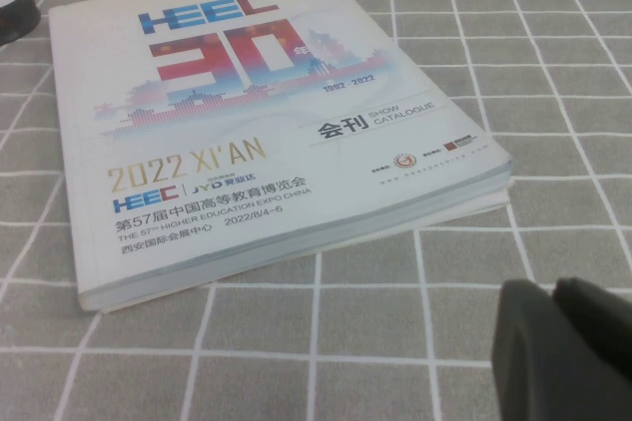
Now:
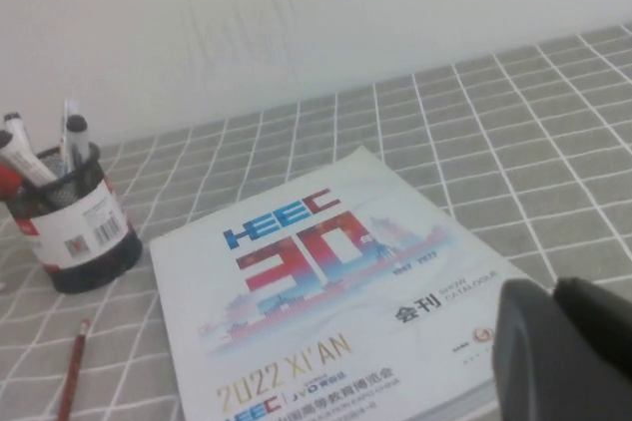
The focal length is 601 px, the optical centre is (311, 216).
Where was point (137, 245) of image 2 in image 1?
[34, 14]
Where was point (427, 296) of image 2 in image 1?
[355, 117]
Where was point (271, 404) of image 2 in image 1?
[168, 192]
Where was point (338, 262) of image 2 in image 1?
[266, 68]
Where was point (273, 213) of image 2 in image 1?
[199, 6]
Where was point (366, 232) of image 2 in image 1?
[302, 44]
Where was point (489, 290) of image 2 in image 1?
[421, 121]
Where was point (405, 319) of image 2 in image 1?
[328, 135]
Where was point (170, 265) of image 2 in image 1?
[70, 38]
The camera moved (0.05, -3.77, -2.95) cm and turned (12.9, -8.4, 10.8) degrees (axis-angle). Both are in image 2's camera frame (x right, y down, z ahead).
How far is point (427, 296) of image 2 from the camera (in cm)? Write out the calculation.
Same point in image 1: (355, 117)
Lens distortion: small
With the camera's turn undone = (355, 117) rotated by (-12.9, 8.4, -10.8) degrees = (437, 237)
Shift in y = 237 − 296 = -59 px
Pixels from centre = 237 − 216 = 21 px
Depth = (focal length × move down − pixels from centre × move ahead) ÷ shift = (601 × (-3.77) − 21 × (-2.95)) ÷ (-59) = (-2265.77 − (-61.95)) ÷ (-59) = -2203.82 ÷ (-59) = 37.4 cm
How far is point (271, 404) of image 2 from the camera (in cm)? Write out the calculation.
Same point in image 1: (168, 192)
Lens distortion: small
With the camera's turn undone = (168, 192) rotated by (-12.9, 8.4, -10.8) degrees = (267, 346)
Shift in y = 346 − 404 = -58 px
Pixels from centre = 346 − 216 = 130 px
Depth = (focal length × move down − pixels from centre × move ahead) ÷ shift = (601 × (-3.77) − 130 × (-2.95)) ÷ (-58) = (-2265.77 − (-383.5)) ÷ (-58) = -1882.27 ÷ (-58) = 32.5 cm
